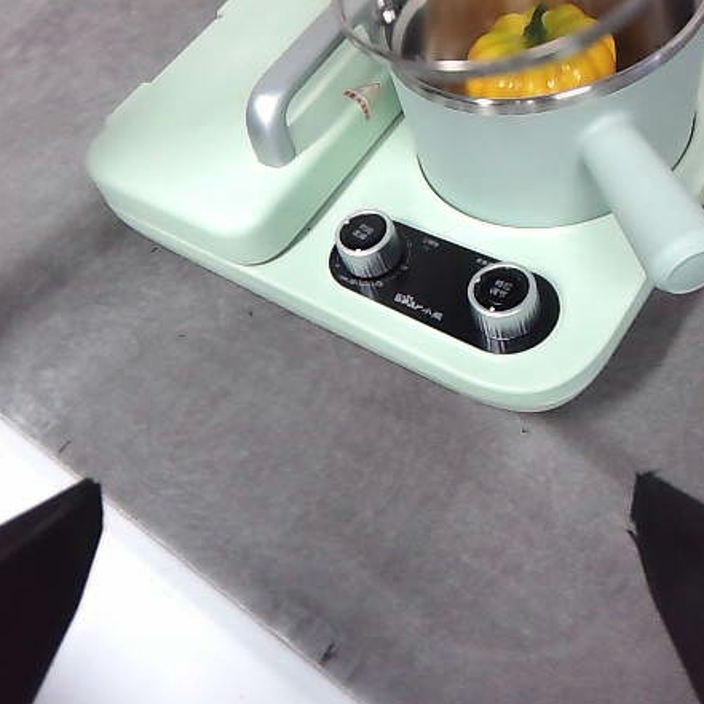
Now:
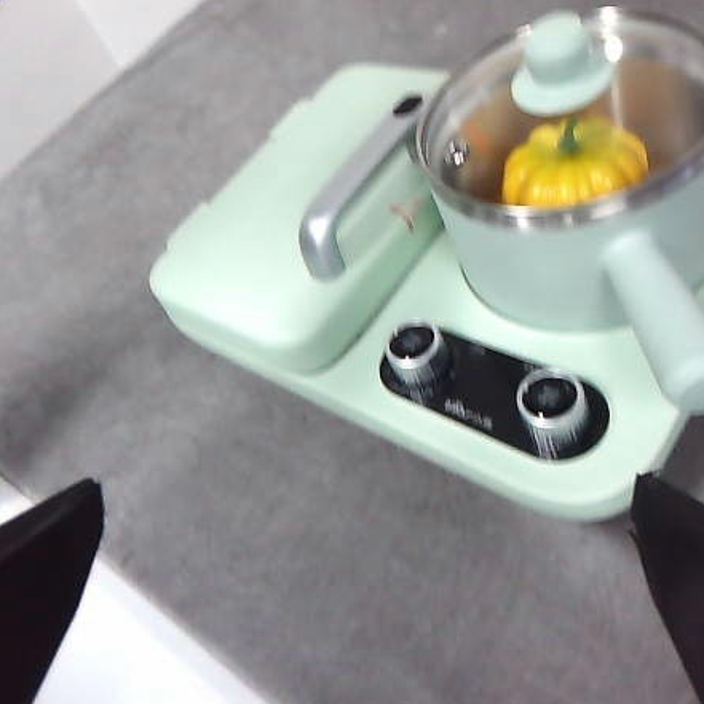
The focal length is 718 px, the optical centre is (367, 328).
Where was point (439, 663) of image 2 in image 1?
[379, 547]
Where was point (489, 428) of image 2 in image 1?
[438, 321]
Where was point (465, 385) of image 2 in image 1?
[416, 277]
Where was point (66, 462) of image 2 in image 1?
[0, 352]
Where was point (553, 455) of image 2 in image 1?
[501, 348]
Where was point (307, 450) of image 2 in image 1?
[253, 344]
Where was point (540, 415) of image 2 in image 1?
[490, 309]
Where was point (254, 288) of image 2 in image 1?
[199, 170]
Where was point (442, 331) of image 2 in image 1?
[396, 222]
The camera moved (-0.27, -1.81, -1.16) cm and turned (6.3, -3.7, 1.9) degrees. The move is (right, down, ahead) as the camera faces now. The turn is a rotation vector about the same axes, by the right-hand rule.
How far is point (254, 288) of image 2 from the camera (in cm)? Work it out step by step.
Same point in image 1: (199, 170)
Lens distortion: small
Without the rotation = (199, 170) rotated by (-6.3, 3.7, -1.9) degrees = (246, 257)
Parallax in y = 257 - 288 = -31 px
Pixels from centre = 257 - 328 = -71 px
Depth = (focal length · move down - pixels from centre · move ahead) / parallax = (718 · (-1.81) - (-71) · (-1.16)) / (-31) = (-1299.58 - 82.36) / (-31) = -1381.94 / (-31) = 44.6 cm
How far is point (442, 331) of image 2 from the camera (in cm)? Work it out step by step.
Same point in image 1: (396, 222)
Lens distortion: small
Without the rotation = (396, 222) rotated by (-6.3, 3.7, -1.9) degrees = (440, 300)
Parallax in y = 300 - 331 = -31 px
Pixels from centre = 300 - 328 = -28 px
Depth = (focal length · move down - pixels from centre · move ahead) / parallax = (718 · (-1.81) - (-28) · (-1.16)) / (-31) = (-1299.58 - 32.48) / (-31) = -1332.06 / (-31) = 43.0 cm
